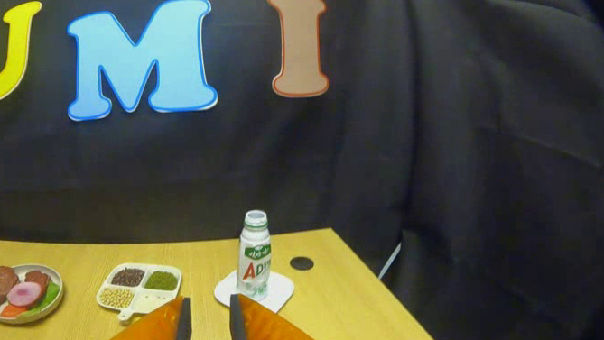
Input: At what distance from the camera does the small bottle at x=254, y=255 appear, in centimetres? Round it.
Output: 45 centimetres
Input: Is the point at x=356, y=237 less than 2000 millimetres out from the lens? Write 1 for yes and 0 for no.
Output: 1
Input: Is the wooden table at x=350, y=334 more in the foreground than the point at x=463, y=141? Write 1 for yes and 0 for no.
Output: 1
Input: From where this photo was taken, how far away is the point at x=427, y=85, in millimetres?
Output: 711 millimetres
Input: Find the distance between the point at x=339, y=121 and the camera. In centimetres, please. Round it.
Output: 74 centimetres
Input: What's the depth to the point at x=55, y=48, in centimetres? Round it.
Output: 43 centimetres
